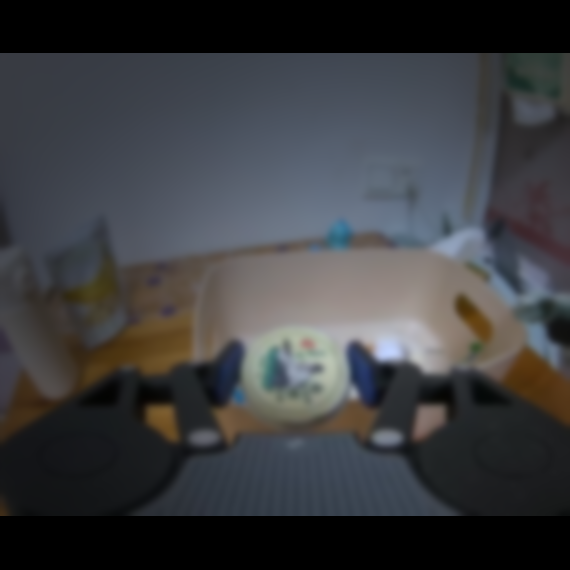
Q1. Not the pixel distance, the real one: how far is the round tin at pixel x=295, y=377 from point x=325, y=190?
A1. It's about 57.6 centimetres.

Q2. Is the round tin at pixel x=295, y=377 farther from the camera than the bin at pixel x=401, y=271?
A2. No.

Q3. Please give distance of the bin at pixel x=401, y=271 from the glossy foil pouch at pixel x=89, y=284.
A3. It's about 41.0 centimetres.

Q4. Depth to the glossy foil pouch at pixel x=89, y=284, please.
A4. I'd say 35.3 centimetres.

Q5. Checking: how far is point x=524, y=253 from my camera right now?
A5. Depth: 66.6 centimetres.

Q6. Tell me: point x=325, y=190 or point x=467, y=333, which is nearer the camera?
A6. Point x=467, y=333 is closest.

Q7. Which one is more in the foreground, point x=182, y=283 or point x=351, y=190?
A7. Point x=182, y=283 is in front.

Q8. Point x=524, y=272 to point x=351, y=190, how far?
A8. I'd say 43.9 centimetres.

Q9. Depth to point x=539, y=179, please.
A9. The depth is 56.7 centimetres.

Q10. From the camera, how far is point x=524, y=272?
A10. Roughly 52.6 centimetres.

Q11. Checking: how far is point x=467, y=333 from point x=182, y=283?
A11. ~44.6 centimetres

